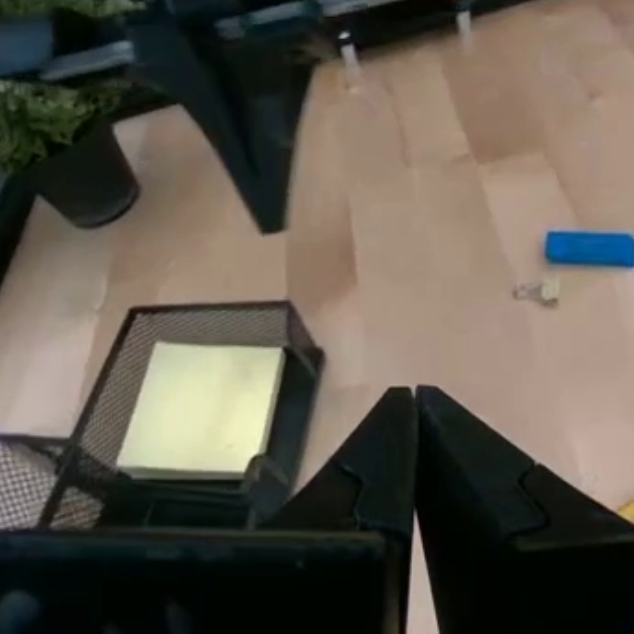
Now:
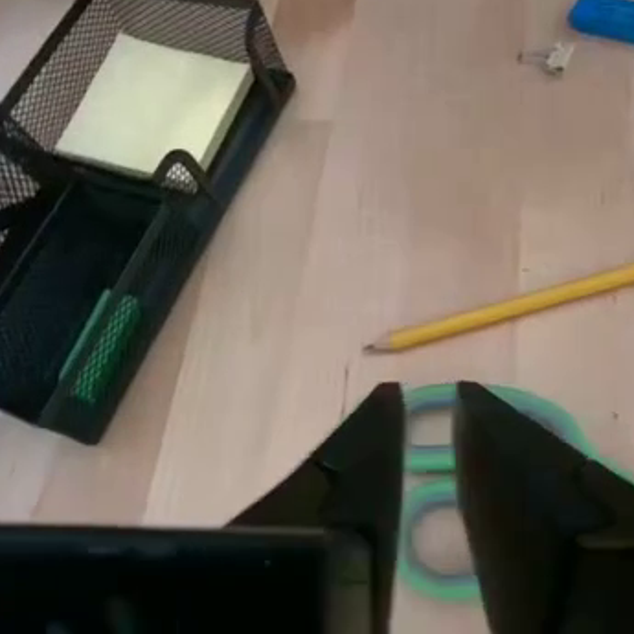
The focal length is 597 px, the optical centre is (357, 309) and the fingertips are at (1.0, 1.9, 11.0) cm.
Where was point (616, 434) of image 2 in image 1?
out of view
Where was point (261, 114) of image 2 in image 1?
[303, 389]
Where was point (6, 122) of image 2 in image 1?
[77, 456]
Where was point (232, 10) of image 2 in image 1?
[264, 312]
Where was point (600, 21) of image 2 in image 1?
[572, 254]
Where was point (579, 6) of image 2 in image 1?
[551, 244]
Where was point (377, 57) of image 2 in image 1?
[391, 314]
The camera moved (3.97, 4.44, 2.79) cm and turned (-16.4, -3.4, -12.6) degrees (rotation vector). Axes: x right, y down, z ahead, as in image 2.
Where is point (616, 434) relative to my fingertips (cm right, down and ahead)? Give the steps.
In image 1: out of view, so can't triangulate
Depth ≈ 21.3 cm
Right of the camera = (x − centre x) × depth ÷ focal length = (616 − 357) × 21.3 ÷ 597 = 9.2 cm
Down from the camera = (y − centre y) × depth ÷ focal length = (434 − 309) × 21.3 ÷ 597 = 4.5 cm
From the fingertips = (right, down, depth) − fingertips = (9.2, 4.5, 21.3) − (1.0, 1.9, 11.0) = (8.2, 2.6, 10.3) cm
Between the fingers? no
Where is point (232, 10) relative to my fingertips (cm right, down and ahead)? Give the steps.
In image 1: (264, 312)
Lens distortion: small
Corrected for the turn = (264, 312) rotated by (16.4, 3.4, 12.6) degrees = (318, 121)
Disparity in y = 121 − 10 = 111 px
Pixels from centre = 121 − 309 = -188 px
Depth = (focal length × move down − pixels from centre × move ahead) ÷ disparity = (597 × 4.44 − (-188) × 2.79) ÷ 111 = (2650.68 − (-524.52)) ÷ 111 = 3175.2 ÷ 111 = 28.6 cm
Right of the camera ≈ -6.1 cm
Down from the camera ≈ -14.5 cm
From the fingertips = (right, down, depth) − fingertips = (-6.1, -14.5, 28.6) − (1.0, 1.9, 11.0) = (-7.1, -16.4, 17.6) cm
Between the fingers? no
